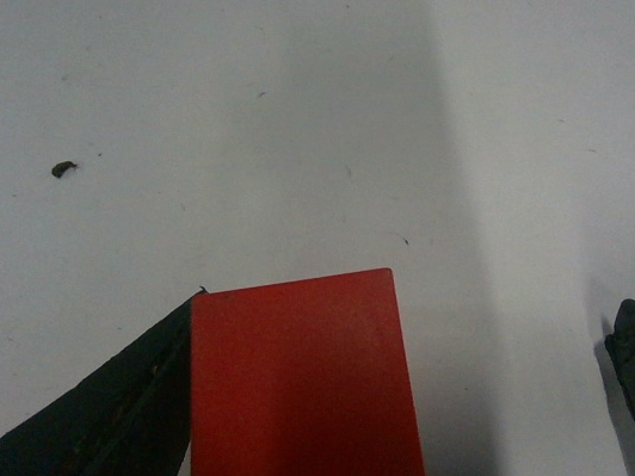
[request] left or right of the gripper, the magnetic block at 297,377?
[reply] left
